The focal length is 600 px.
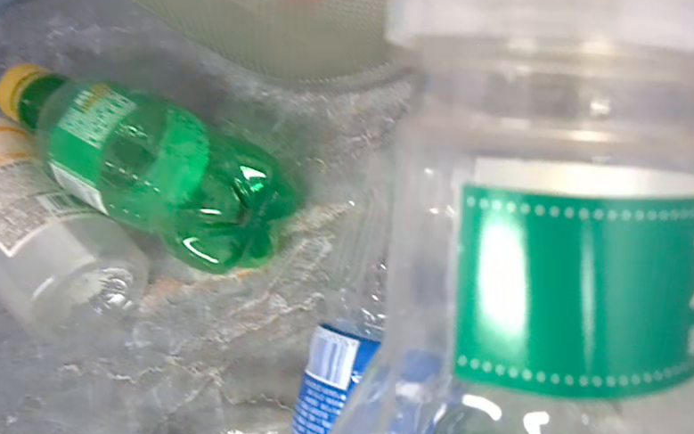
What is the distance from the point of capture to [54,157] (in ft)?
1.09

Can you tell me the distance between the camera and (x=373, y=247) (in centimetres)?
31.9

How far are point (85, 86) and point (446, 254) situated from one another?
12.07 inches

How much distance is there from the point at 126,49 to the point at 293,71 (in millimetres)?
139

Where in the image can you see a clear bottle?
[579, 290]

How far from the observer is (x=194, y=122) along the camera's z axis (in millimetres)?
326

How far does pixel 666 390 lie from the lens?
0.190 feet

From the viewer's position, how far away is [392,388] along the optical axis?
0.07 metres

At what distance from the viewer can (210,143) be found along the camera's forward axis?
31.4cm

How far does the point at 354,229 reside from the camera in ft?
1.07

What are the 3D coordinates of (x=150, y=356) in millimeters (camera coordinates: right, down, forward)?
(-98, 71, 363)

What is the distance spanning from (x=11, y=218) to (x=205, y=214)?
0.323 ft

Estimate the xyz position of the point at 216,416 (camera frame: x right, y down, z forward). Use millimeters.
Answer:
(-62, 97, 340)

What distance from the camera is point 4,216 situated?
0.34 metres
